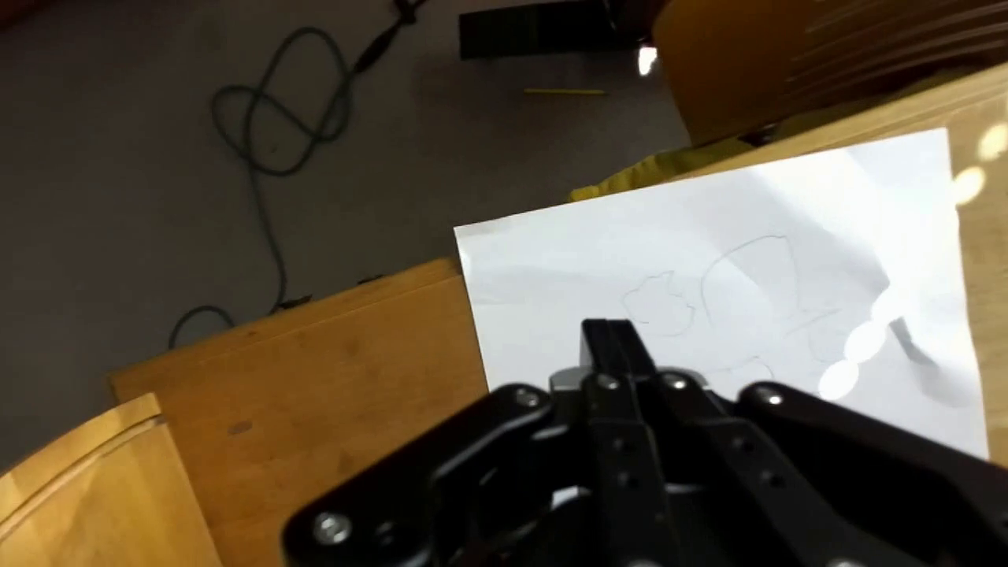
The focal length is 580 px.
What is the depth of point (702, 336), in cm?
35.3
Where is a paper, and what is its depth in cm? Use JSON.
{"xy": [748, 295], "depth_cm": 34.6}
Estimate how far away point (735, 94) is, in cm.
46.5
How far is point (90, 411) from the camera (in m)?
1.461
